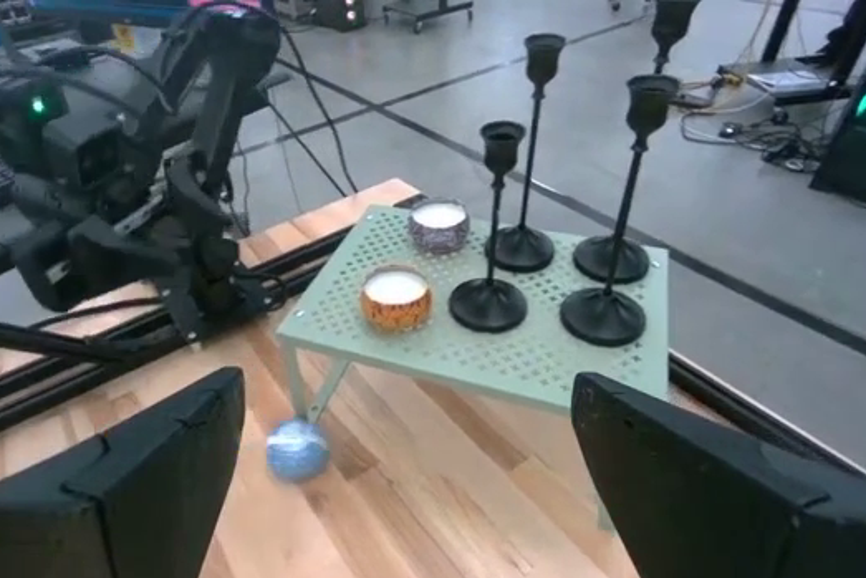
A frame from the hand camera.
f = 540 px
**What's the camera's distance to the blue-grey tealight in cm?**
52.7 centimetres

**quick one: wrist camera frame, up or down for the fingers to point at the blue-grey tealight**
down

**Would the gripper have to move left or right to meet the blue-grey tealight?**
left

